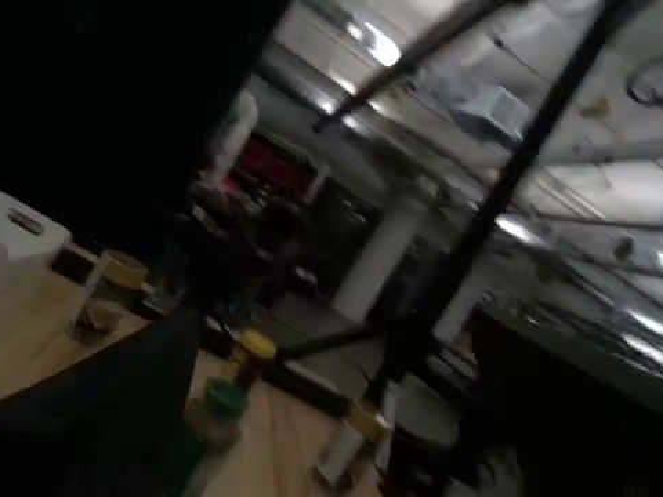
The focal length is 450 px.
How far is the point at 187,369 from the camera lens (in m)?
0.096

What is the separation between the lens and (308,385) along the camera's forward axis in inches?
32.39

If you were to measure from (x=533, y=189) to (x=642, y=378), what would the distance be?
5241 millimetres

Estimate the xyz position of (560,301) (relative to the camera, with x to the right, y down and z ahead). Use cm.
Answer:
(241.3, 56.6, 490.0)

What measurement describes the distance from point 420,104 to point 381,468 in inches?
189.28

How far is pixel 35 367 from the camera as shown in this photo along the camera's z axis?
43.3cm

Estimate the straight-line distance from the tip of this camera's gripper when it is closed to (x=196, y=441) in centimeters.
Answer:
31.4

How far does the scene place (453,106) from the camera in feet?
13.916

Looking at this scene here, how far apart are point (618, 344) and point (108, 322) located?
18.183 ft

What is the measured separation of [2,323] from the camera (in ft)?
1.538

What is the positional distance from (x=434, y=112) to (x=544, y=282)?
7.163 ft

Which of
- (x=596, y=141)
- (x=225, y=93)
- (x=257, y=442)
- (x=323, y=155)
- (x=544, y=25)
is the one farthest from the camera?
(x=323, y=155)

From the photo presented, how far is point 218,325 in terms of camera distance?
78.3 cm

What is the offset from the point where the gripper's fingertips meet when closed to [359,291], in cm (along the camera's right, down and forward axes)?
(32.0, 49.5, 521.2)

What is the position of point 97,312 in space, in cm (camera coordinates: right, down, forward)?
(-28.9, 7.9, 52.8)

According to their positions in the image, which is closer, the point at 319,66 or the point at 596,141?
the point at 596,141

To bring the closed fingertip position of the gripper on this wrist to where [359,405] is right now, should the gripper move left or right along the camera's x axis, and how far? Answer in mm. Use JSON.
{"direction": "right", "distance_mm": 32}

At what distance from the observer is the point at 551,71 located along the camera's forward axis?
3644 millimetres

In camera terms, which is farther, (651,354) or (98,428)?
(651,354)

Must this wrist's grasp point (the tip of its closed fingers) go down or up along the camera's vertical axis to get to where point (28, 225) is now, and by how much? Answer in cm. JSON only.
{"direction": "up", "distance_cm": 5.4}

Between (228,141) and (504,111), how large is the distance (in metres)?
2.566

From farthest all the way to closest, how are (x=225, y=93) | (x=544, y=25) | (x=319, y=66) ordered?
(x=319, y=66), (x=544, y=25), (x=225, y=93)

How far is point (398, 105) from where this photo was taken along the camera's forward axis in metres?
5.051

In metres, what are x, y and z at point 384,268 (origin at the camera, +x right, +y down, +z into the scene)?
(0.611, 0.237, 5.312)

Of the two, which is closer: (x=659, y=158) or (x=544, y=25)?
(x=544, y=25)

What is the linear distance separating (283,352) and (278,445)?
0.216 meters

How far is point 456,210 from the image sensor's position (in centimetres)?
546.6
